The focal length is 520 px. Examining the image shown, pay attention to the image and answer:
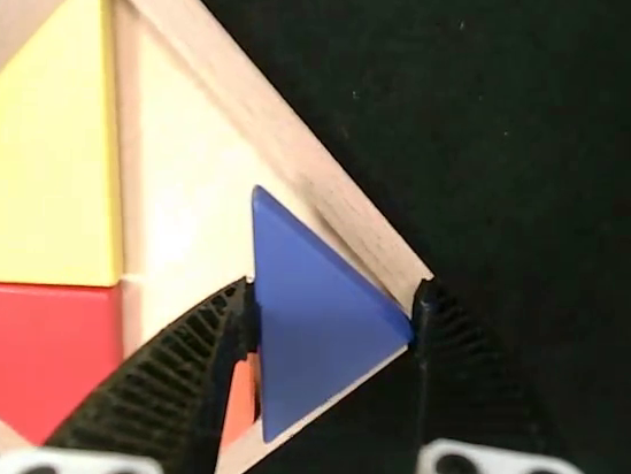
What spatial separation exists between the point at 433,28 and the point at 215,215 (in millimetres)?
69

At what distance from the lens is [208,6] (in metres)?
0.116

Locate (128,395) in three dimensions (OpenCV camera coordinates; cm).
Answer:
(-3.3, 2.7, 9.0)

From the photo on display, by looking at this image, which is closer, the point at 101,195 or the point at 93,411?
the point at 93,411

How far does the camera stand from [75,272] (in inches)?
5.17

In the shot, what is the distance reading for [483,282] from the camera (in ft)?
0.472

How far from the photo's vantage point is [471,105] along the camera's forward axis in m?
0.128

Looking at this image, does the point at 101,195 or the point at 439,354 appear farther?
the point at 101,195

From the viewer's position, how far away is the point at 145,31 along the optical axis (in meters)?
0.118

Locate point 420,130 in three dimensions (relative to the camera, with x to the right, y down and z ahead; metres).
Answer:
(0.026, -0.026, 0.129)

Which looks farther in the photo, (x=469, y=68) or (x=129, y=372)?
(x=469, y=68)

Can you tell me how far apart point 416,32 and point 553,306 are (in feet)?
0.272

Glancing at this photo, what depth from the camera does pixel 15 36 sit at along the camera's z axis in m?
0.113

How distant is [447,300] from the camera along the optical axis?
118 millimetres

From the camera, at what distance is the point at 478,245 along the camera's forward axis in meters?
0.140

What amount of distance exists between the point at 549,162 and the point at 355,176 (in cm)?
4.9

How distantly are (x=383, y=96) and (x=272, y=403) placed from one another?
0.082 metres

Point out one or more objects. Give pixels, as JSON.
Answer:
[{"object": "dark blue triangle", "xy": [315, 315]}, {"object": "navy triangle", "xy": [320, 339]}]
